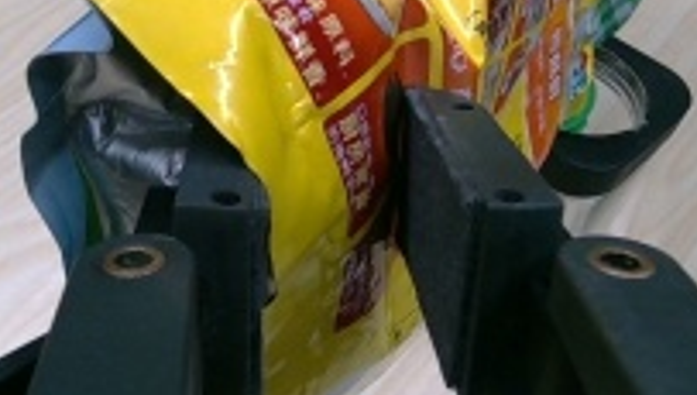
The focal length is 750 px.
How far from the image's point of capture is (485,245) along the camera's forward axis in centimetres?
8.1

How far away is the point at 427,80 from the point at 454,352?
0.147 feet

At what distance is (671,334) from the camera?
0.066 metres

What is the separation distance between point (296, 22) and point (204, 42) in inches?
0.51

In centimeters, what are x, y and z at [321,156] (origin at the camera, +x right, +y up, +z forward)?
(-0.4, 0.6, 9.9)

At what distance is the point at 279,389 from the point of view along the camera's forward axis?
110 millimetres

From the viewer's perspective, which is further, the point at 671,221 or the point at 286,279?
the point at 671,221

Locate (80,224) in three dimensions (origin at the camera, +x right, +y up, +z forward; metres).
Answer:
(-0.040, -0.004, 0.109)

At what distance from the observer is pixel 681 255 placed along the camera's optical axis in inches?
13.20

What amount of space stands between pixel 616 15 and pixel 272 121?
0.167 m

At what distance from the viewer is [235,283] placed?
83mm

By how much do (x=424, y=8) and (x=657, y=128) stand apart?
176 millimetres

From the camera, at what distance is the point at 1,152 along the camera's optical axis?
1.053 ft

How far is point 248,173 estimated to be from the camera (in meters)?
0.088

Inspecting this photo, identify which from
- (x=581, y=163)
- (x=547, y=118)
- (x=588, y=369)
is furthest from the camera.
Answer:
(x=581, y=163)

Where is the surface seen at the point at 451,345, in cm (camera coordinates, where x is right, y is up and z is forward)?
(1.2, -1.7, 9.0)

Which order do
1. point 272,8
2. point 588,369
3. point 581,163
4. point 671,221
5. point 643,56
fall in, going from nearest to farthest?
point 588,369 < point 272,8 < point 581,163 < point 643,56 < point 671,221

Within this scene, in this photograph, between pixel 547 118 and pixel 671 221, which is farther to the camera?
pixel 671 221

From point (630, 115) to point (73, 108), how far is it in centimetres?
23.3

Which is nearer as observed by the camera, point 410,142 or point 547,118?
point 410,142

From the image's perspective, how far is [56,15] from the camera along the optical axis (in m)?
0.387

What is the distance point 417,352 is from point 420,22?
196 millimetres

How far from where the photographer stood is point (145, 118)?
98 mm
